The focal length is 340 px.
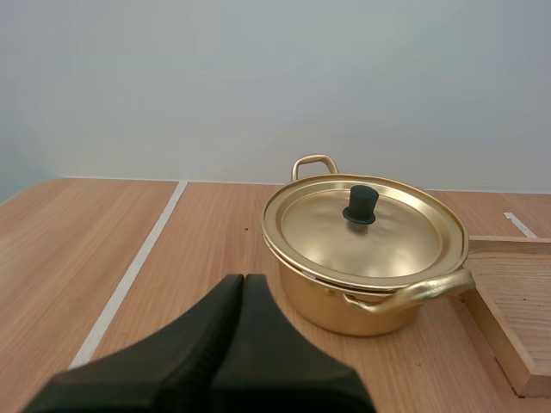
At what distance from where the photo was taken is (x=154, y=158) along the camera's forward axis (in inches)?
19.04

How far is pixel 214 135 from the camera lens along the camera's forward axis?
1.519 ft

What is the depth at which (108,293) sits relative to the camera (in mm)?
305

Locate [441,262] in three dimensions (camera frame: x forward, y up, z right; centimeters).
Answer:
(24.0, -4.2, 11.5)

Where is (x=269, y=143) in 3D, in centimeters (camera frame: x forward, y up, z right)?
(46.7, 8.5, -1.6)

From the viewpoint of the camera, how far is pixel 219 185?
494mm

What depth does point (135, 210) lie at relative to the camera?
43.1cm

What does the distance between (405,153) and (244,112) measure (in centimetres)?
23.0

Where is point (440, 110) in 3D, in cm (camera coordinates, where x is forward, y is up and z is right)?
(43.7, 12.4, 20.9)

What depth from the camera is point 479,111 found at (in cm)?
43.7

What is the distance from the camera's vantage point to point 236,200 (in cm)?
46.0

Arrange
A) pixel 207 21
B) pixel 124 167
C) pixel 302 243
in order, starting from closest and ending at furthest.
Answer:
1. pixel 302 243
2. pixel 207 21
3. pixel 124 167

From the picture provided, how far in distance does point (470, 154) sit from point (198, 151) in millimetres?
385

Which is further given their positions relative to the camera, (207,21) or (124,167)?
(124,167)

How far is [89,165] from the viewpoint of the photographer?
492 mm

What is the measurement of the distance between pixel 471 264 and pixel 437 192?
0.176 metres

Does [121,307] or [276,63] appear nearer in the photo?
[121,307]

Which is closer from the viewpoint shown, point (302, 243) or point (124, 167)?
point (302, 243)

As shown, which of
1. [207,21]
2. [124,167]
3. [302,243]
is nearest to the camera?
[302,243]

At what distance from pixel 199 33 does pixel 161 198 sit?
0.215 m

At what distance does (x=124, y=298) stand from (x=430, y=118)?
16.56 inches

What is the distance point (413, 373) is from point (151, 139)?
1.372 feet

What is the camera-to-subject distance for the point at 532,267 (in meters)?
0.338
